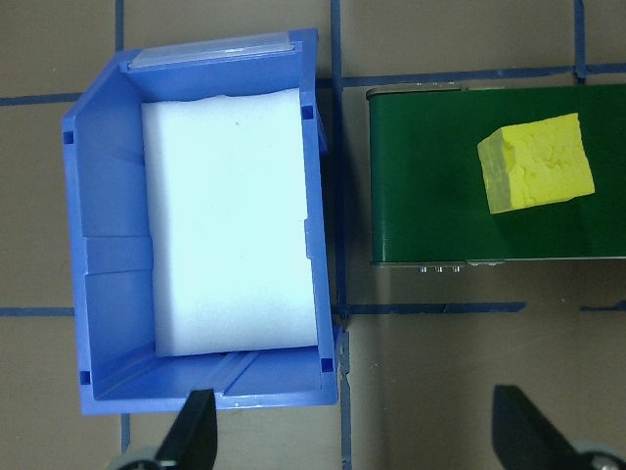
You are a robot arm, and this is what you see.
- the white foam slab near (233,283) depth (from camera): 45.0 centimeters
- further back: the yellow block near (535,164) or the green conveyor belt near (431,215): The green conveyor belt
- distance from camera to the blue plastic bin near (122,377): 39.5 centimeters
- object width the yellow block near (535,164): 7.5 centimeters
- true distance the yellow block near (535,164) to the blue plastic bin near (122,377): 37.9 centimeters
